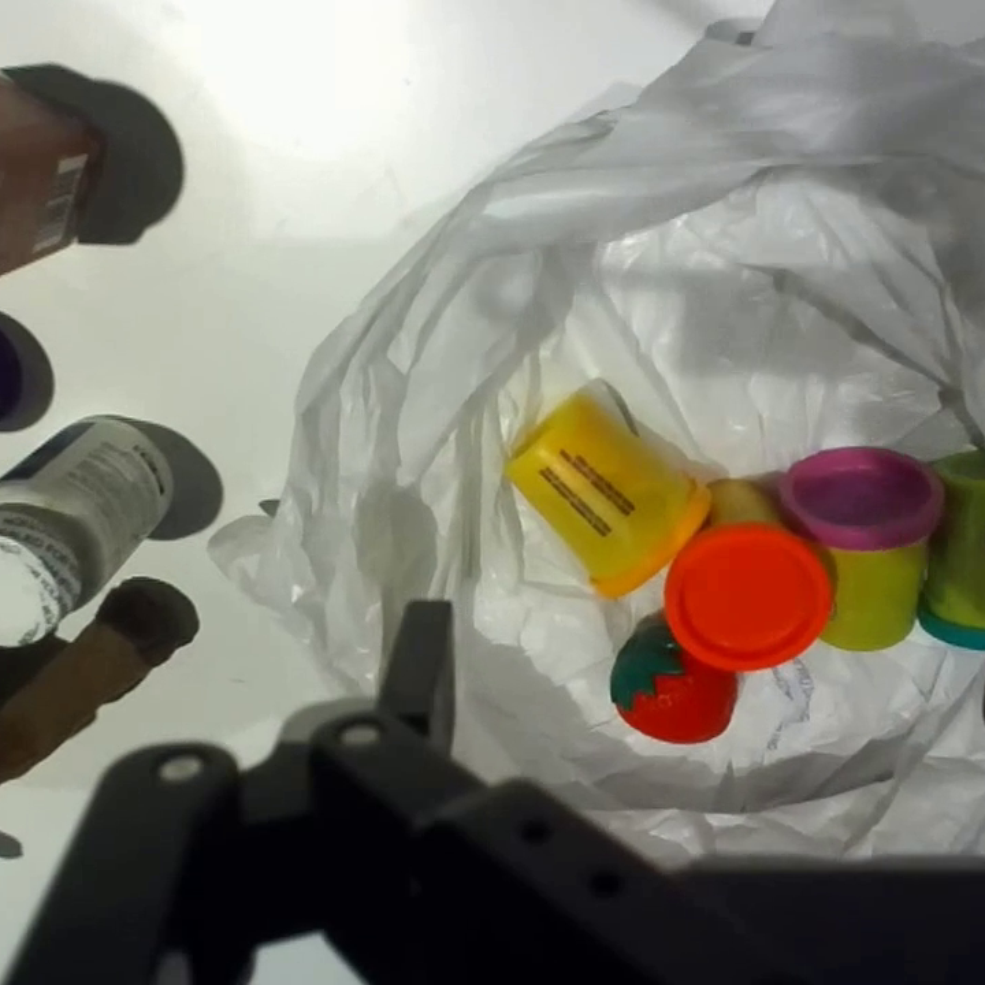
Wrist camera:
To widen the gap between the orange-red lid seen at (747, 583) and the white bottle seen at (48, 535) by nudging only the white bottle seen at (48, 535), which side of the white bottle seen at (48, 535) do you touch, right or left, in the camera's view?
Right.

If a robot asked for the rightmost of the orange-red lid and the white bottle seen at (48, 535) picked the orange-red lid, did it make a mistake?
No.

